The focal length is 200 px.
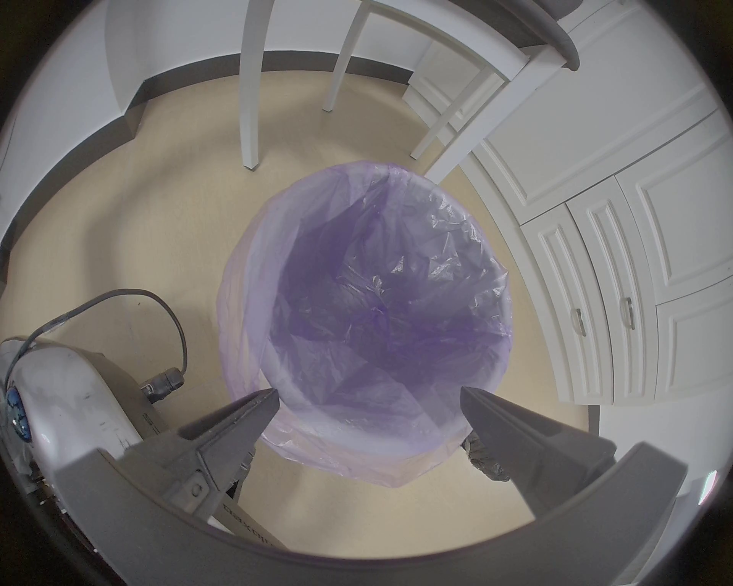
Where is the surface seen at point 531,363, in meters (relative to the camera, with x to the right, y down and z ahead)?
(0.584, 0.244, 0.551)

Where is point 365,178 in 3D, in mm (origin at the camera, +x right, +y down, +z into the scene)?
(-1, -96, 151)

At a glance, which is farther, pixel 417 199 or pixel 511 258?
pixel 511 258

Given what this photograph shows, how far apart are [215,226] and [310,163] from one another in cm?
26.1

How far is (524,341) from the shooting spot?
21.84 inches

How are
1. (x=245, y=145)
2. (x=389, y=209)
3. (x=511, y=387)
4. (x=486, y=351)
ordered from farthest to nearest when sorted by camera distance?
(x=511, y=387), (x=245, y=145), (x=389, y=209), (x=486, y=351)

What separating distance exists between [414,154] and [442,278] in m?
0.551

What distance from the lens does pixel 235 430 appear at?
0.174ft

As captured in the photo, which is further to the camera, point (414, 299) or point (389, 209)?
point (414, 299)

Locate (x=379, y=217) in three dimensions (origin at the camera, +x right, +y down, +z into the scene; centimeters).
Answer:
(1.4, -8.0, 20.0)

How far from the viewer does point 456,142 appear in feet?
0.663

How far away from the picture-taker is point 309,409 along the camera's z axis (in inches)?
3.64

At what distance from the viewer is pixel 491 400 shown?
6.9 cm

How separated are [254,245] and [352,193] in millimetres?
94

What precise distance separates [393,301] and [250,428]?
0.233 m

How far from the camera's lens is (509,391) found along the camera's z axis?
478mm

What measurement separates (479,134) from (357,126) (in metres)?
0.502

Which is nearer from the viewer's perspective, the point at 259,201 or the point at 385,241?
the point at 385,241

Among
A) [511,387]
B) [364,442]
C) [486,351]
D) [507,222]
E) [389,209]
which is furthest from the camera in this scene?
[507,222]

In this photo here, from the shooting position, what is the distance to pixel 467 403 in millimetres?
83

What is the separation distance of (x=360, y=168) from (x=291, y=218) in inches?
2.94

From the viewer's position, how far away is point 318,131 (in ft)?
1.479

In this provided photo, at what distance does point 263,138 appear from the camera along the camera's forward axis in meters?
0.385
